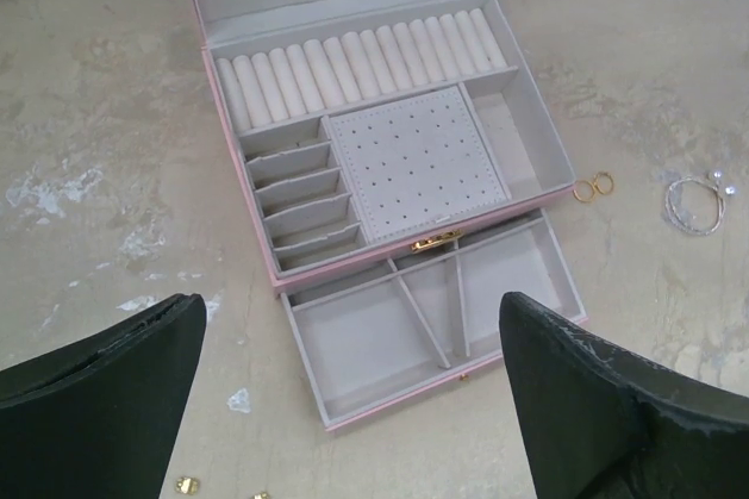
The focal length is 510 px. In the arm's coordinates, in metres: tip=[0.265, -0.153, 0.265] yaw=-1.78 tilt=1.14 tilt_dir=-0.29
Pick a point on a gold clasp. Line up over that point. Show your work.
Gold clasp: pixel (451, 236)
Going straight down, the gripper lands at: (305, 348)
Gap right in the image ≈ 0.094 m
Gap up in the image ≈ 0.073 m
Image right, in the arm's axes = (cos(yaw), sin(yaw)) = (cos(-1.78), sin(-1.78)) = (-0.208, -0.978)
Image up, in the arm's axes = (-sin(yaw), cos(yaw)) = (0.978, -0.208)
Move = gap right × image right + gap up × image up = 0.094 × (-0.208, -0.978) + 0.073 × (0.978, -0.208) = (0.052, -0.107) m
New position = tip + move = (0.265, -0.153) + (0.052, -0.107) = (0.317, -0.260) m
Length of the move = √(0.052² + (-0.107)²) = 0.119 m
Lined up already (within 0.02 m)? 0.119 ≥ 0.02, so no
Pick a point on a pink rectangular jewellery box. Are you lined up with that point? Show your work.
Pink rectangular jewellery box: pixel (399, 153)
Going straight down, the gripper lands at: (305, 348)
Gap right in the image ≈ 0.055 m
Gap up in the image ≈ 0.129 m
Image right, in the arm's axes = (cos(yaw), sin(yaw)) = (cos(-1.78), sin(-1.78)) = (-0.208, -0.978)
Image up, in the arm's axes = (-sin(yaw), cos(yaw)) = (0.978, -0.208)
Move = gap right × image right + gap up × image up = 0.055 × (-0.208, -0.978) + 0.129 × (0.978, -0.208) = (0.115, -0.081) m
New position = tip + move = (0.265, -0.153) + (0.115, -0.081) = (0.380, -0.234) m
Length of the move = √(0.115² + (-0.081)²) = 0.141 m
Lined up (within 0.02 m)? 0.141 ≥ 0.02, so no
